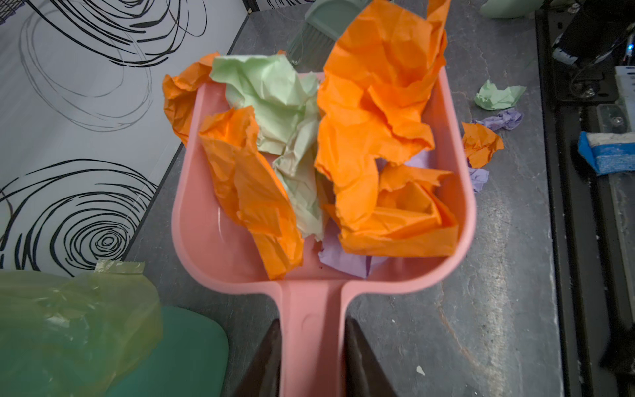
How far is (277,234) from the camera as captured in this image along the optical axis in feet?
0.31

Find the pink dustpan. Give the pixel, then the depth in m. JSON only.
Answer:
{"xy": [212, 220], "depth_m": 0.123}

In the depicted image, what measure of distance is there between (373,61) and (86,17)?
1.942 ft

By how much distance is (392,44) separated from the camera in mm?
92

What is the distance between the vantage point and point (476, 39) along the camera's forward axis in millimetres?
432

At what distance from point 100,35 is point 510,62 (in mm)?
758

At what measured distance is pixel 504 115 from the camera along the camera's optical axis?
337mm

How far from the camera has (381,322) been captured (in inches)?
11.85

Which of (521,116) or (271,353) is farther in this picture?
(521,116)

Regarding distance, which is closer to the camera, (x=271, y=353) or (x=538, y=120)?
(x=271, y=353)

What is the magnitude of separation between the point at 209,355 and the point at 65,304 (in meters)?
0.17

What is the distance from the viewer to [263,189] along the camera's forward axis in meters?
0.10

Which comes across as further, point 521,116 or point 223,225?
point 521,116

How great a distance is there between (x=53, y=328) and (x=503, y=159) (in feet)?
1.75

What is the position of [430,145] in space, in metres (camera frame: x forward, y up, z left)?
(0.096, 0.023, -0.050)

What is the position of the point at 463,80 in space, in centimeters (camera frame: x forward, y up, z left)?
(40.7, 20.9, -27.2)

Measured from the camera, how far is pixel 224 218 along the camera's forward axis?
128mm

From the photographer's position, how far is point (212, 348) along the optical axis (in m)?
0.30
